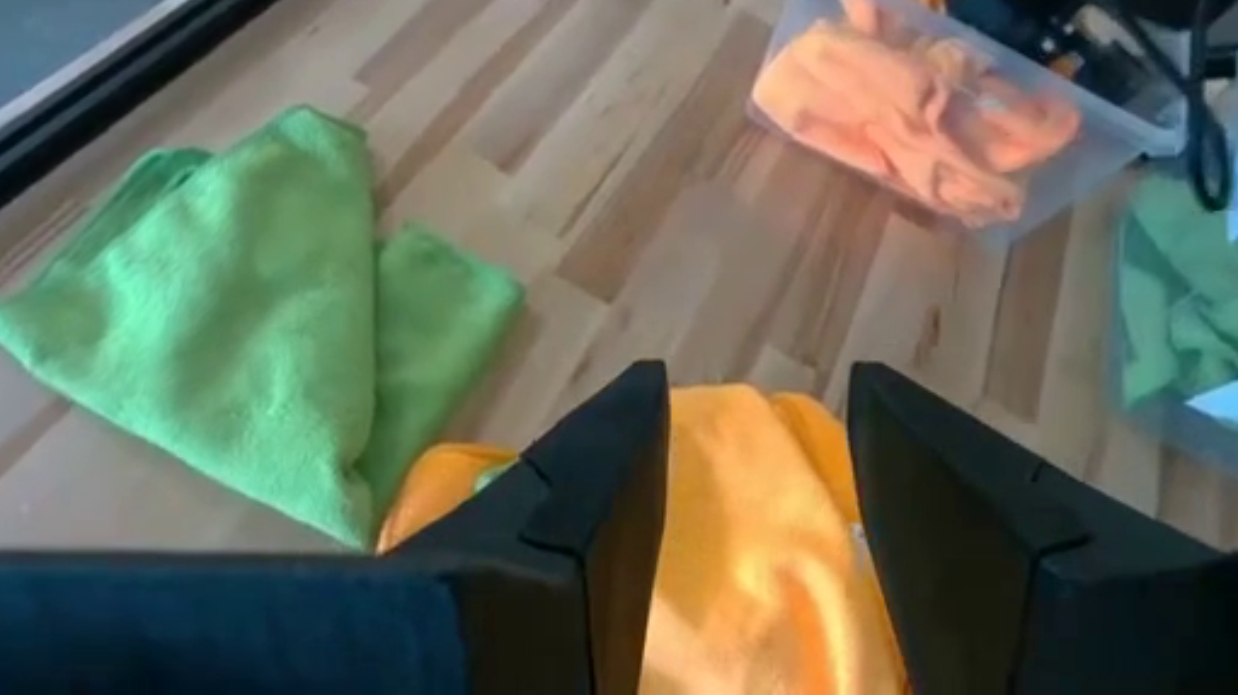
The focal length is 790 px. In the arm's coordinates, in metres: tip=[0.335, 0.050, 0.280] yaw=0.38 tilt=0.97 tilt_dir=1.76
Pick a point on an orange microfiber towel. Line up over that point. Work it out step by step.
Orange microfiber towel: at (769, 623)
Going straight down, the gripper lands at: (542, 666)
Offset right in the image ≈ 0.086 m
Offset up in the image ≈ 0.012 m
Image right, in the arm's axes = (cos(yaw), sin(yaw)) = (cos(0.38), sin(0.38)) = (0.929, 0.371)
Image up, in the arm's axes = (-sin(yaw), cos(yaw)) = (-0.371, 0.929)
Move = offset right · image right + offset up · image up = 0.086 · (0.929, 0.371) + 0.012 · (-0.371, 0.929) = (0.075, 0.043) m
Goal = tip + move = (0.335, 0.050) + (0.075, 0.043) = (0.410, 0.093) m
Distance to move = √(0.075² + 0.043²) = 0.086 m
Lined up before the move (within 0.02 m)? 0.086 ≥ 0.02, so no
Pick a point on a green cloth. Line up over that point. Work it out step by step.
Green cloth: at (272, 342)
Going straight down, the gripper lands at: (542, 666)
Offset right in the image ≈ -0.138 m
Offset up in the image ≈ 0.121 m
Image right, in the arm's axes = (cos(yaw), sin(yaw)) = (cos(0.38), sin(0.38)) = (0.929, 0.371)
Image up, in the arm's axes = (-sin(yaw), cos(yaw)) = (-0.371, 0.929)
Move = offset right · image right + offset up · image up = -0.138 · (0.929, 0.371) + 0.121 · (-0.371, 0.929) = (-0.173, 0.061) m
Goal = tip + move = (0.335, 0.050) + (-0.173, 0.061) = (0.162, 0.111) m
Distance to move = √((-0.173)² + 0.061²) = 0.183 m
Lined up before the move (within 0.02 m)? 0.183 ≥ 0.02, so no
